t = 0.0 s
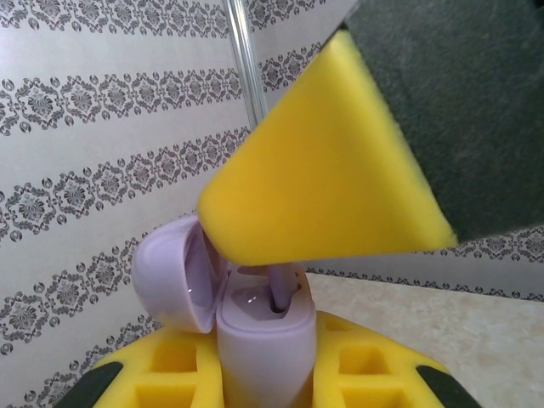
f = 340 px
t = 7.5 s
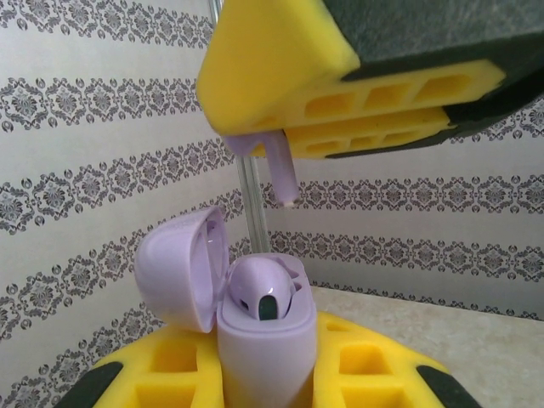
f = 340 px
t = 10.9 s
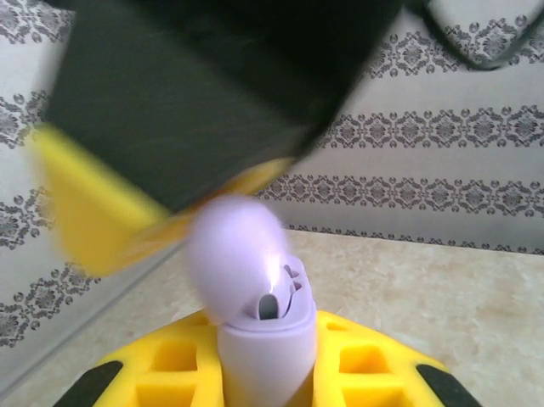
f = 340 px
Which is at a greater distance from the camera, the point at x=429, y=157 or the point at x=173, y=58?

The point at x=429, y=157.

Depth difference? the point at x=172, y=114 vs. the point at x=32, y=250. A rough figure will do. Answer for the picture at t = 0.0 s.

18 centimetres.

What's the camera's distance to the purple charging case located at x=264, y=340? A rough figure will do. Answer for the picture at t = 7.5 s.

6 centimetres.

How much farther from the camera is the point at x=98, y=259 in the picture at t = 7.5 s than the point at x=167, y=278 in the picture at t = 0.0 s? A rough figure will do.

50 centimetres.

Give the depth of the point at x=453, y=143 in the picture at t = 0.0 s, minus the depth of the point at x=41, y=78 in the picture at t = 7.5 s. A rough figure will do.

-44 centimetres.

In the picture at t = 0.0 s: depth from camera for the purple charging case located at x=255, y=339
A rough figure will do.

6 centimetres.

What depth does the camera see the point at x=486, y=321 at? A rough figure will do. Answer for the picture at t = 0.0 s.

53 centimetres.

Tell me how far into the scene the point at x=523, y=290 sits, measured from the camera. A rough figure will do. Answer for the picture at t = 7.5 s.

62 centimetres.

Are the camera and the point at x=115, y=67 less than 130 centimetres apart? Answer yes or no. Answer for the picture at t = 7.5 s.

Yes.

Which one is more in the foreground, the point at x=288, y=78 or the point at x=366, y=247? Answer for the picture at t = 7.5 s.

The point at x=288, y=78.

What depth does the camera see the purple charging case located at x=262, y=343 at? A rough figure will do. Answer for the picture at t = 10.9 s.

6 centimetres.

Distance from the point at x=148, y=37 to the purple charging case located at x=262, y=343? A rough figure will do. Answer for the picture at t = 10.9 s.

6 centimetres.

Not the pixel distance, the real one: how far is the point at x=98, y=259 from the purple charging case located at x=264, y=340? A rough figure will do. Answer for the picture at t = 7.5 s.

58 centimetres.

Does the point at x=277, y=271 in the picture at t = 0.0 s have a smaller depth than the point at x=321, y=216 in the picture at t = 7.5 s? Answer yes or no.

Yes.

